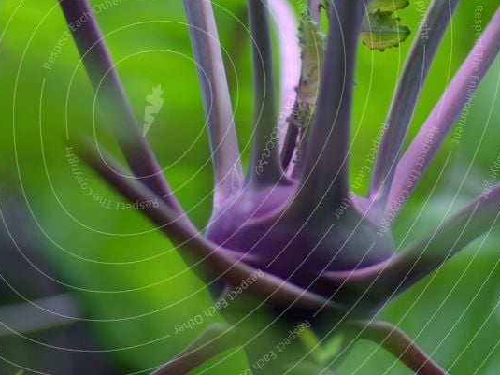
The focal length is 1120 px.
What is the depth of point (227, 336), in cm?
34.8
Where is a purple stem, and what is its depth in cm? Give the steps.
Pixel: (205, 249)
Edge pixels: (79, 151), (337, 309)
Size in pixels = sqrt((337 - 79)^2 + (309 - 151)^2) = 303 px
Actual size: about 9.1 cm
Distance from the camera = focal length * actual size / size in pixels = 1120 * 9.1 / 303 = 33.6 cm
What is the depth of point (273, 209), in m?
0.336
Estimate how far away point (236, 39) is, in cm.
38.1
